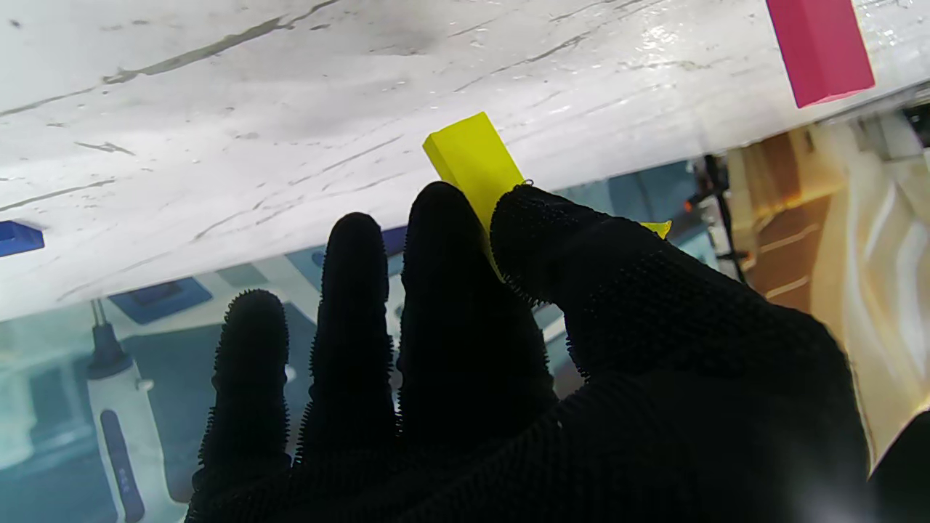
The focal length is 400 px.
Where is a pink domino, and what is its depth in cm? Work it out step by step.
Position in the image: (825, 55)
Edges: (782, 55), (860, 33)
Size in pixels = sqrt((860 - 782)^2 + (55 - 33)^2) = 81 px
Real size: about 1.8 cm
Distance = focal length * real size / size in pixels = 400 * 1.8 / 81 = 8.9 cm
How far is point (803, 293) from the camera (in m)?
1.189
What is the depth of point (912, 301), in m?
1.467
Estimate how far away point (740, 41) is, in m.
0.166
